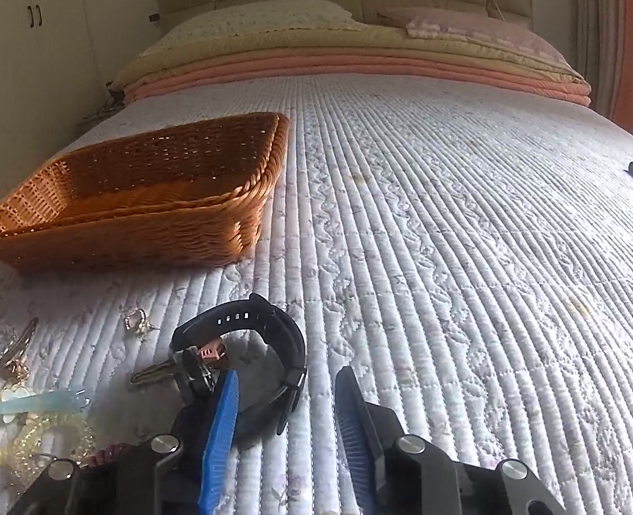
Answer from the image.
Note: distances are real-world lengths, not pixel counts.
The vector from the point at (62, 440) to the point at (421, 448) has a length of 18 centimeters.
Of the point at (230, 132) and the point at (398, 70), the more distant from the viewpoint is the point at (398, 70).
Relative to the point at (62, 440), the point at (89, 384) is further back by 3 centimeters.
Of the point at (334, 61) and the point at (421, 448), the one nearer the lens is the point at (421, 448).
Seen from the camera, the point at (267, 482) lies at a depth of 12 centimeters.
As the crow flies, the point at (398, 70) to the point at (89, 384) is 113 centimeters.
